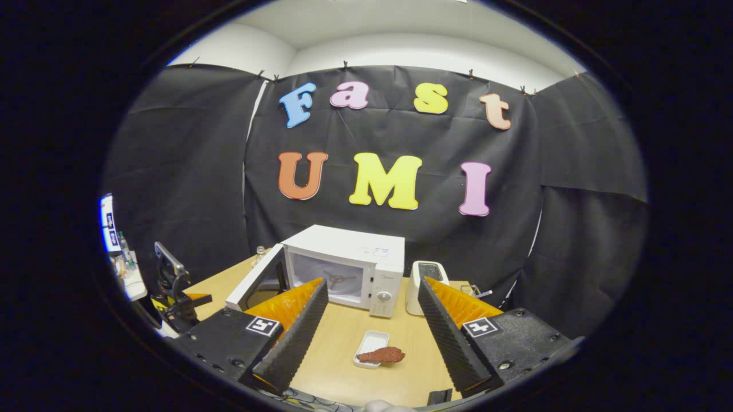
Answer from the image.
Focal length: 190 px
Which of the spot at pixel (307, 112) and the small white tray at (369, 344) is at the front, depth-wise?
Measured from the camera, the closer of the spot at pixel (307, 112) and the small white tray at (369, 344) is the small white tray at (369, 344).
I want to know how far the spot at pixel (523, 232) is from the small white tray at (369, 344). Roughly is fine.
From the spot at pixel (523, 232) to the small white tray at (369, 344) it is 37 inches.
Report the depth value at the spot at pixel (383, 309). Roughly is fine.
The camera is separated from the spot at pixel (383, 309) by 20 inches.
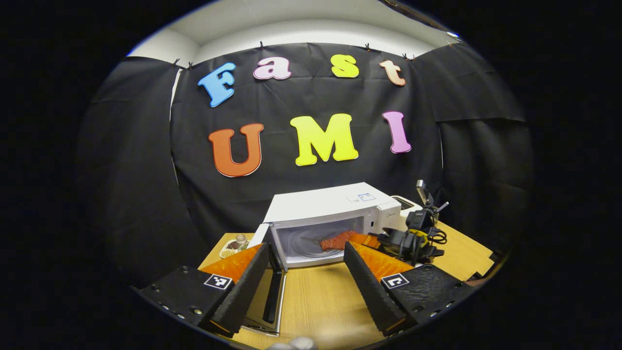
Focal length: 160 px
Which of the white microwave at (330, 206) and the spot at pixel (303, 60) is at the front, depth-wise?
Measured from the camera, the closer of the white microwave at (330, 206) and the spot at pixel (303, 60) is the white microwave at (330, 206).
I want to know how far the spot at pixel (301, 285) is from the white microwave at (330, 206). Roughly is fine.
From the spot at pixel (301, 285) to the white microwave at (330, 206) it is 12 inches.
Report the depth value at the spot at pixel (308, 241). Roughly is fine.
The camera is separated from the spot at pixel (308, 241) by 22 inches.
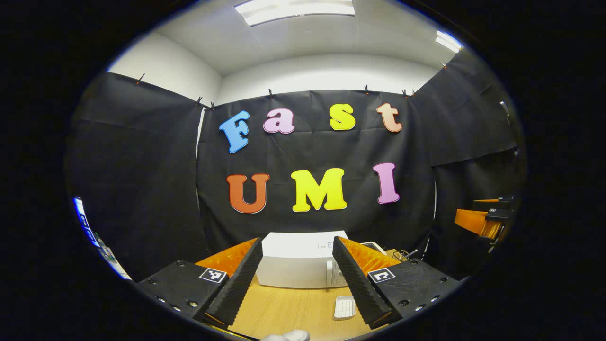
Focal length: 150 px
Which of the spot at pixel (392, 155) and the white microwave at (296, 265) is at the front, depth-wise?
Measured from the camera, the closer of the spot at pixel (392, 155) and the white microwave at (296, 265) is the white microwave at (296, 265).
I want to know how far the spot at pixel (326, 198) is from the white microwave at (296, 265). Roughly is fine.
From the spot at pixel (326, 198) to the white microwave at (296, 265) it is 21 inches.
Report the depth value at the spot at pixel (239, 64). Roughly is fine.
The camera is separated from the spot at pixel (239, 64) by 57 inches.
